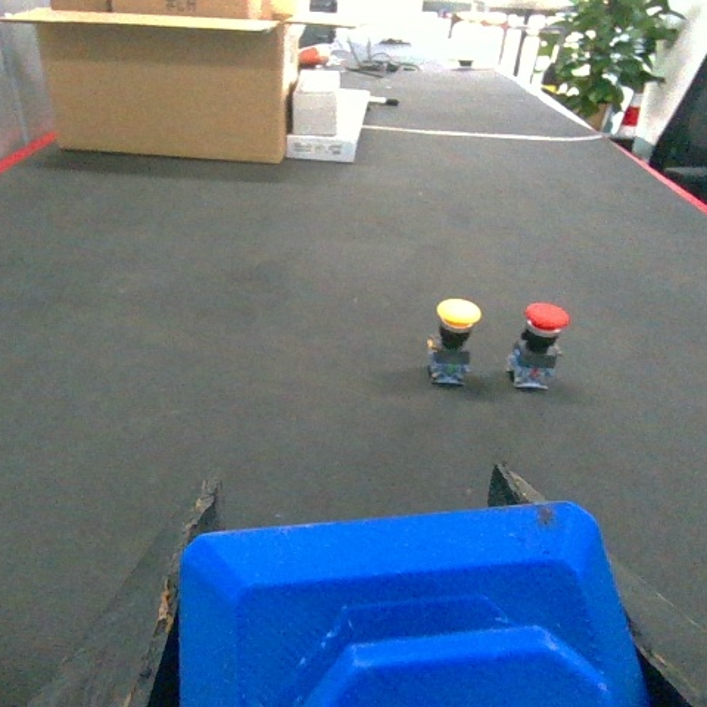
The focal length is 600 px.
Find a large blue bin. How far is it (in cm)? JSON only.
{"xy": [469, 607], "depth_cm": 6.2}
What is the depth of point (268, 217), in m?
0.930
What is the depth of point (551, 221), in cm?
96.8
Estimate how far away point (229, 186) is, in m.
1.038
